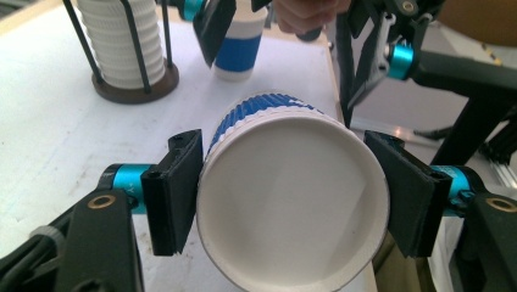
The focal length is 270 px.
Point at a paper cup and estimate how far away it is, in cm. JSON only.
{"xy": [293, 203], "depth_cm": 7.9}
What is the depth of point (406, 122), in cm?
130.9
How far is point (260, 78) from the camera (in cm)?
39.9
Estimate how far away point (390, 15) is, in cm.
12.6
